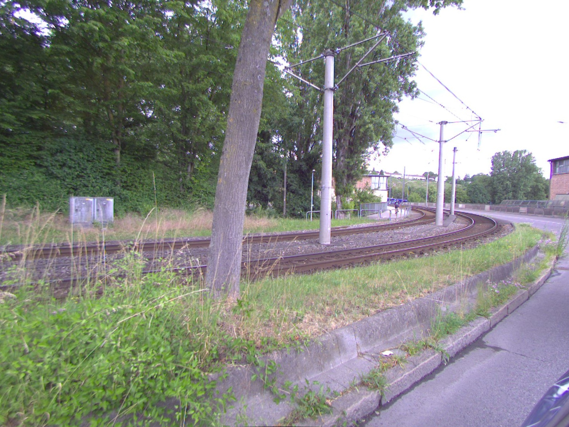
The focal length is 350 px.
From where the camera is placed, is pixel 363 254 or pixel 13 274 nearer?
pixel 13 274

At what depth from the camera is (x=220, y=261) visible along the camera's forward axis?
29.2 ft

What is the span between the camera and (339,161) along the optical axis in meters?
28.9

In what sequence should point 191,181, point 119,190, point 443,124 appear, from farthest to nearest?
point 443,124, point 191,181, point 119,190

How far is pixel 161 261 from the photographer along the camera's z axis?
8.14 metres

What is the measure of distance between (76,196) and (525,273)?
53.6 ft

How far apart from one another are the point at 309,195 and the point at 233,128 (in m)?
28.1

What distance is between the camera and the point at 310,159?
31.1 metres

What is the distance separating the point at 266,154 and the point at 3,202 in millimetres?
17195

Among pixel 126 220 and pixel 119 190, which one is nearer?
pixel 126 220

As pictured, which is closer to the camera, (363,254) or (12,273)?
(12,273)

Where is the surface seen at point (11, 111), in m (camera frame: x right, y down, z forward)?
(-10.41, -3.75, 13.33)

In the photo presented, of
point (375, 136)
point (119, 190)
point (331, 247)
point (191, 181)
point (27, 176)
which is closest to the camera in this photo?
point (331, 247)

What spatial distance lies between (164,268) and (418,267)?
5.01 meters

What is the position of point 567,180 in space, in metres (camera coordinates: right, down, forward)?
(44.37, -4.90, 55.78)

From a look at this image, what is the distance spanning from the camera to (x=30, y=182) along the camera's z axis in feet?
45.9

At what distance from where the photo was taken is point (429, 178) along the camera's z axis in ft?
202

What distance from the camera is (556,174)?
58.6 m

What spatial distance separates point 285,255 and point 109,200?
855 centimetres

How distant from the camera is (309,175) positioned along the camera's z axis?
32245 mm

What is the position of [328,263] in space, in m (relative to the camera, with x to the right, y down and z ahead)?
(1.02, 1.12, 8.26)

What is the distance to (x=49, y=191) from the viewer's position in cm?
1447

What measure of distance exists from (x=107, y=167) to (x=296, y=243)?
9.94m
